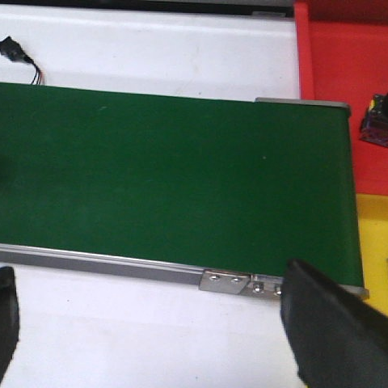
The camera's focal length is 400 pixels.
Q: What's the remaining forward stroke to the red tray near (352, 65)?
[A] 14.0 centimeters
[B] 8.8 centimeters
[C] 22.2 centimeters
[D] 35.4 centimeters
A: [D]
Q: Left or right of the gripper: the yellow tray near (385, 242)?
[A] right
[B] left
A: [A]
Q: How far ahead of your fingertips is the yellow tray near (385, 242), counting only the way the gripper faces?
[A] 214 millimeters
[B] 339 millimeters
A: [A]
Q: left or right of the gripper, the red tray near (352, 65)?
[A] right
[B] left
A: [A]
